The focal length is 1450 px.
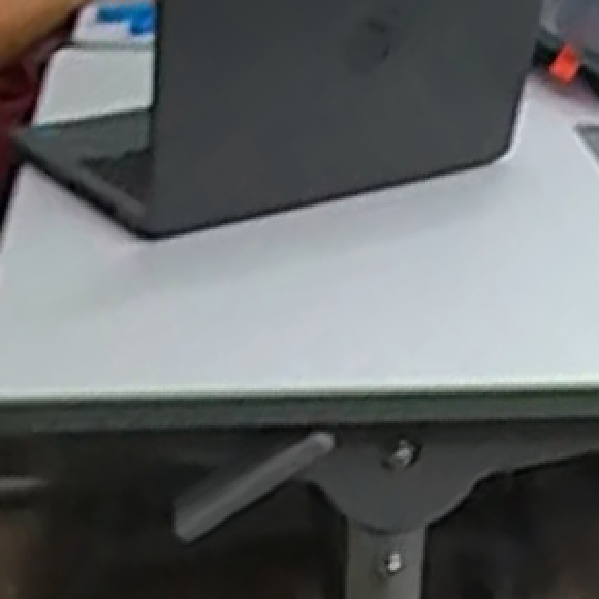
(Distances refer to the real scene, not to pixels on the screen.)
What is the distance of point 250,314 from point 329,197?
11.1 cm

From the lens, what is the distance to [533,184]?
3.655 ft

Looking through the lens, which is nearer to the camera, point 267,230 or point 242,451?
point 242,451

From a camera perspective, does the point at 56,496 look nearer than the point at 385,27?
No

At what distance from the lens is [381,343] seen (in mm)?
1169

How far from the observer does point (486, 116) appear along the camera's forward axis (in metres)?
1.047

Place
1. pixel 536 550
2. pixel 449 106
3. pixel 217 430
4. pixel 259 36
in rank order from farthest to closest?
pixel 536 550 → pixel 449 106 → pixel 259 36 → pixel 217 430

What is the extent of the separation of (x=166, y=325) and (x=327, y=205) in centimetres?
13.9

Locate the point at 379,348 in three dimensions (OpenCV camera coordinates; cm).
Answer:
(6.4, 3.9, 117.4)

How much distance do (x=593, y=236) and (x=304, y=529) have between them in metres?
0.450

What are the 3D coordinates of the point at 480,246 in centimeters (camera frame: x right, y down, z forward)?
(14.1, -4.1, 113.1)

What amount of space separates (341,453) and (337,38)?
26.7cm

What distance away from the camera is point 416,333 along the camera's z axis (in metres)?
1.182

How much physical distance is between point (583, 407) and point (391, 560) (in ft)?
0.519

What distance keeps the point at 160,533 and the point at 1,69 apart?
516 mm

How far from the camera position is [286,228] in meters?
1.000

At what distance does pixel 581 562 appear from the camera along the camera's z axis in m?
1.726

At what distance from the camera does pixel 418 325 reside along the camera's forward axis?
1.173 m

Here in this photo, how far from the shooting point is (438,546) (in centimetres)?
170.7

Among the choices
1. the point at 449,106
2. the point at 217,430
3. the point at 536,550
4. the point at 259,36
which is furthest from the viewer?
the point at 536,550

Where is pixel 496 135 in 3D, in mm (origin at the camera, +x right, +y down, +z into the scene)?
(145, -120, 1070)

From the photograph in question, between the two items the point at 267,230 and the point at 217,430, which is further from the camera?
the point at 267,230

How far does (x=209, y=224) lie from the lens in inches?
38.66
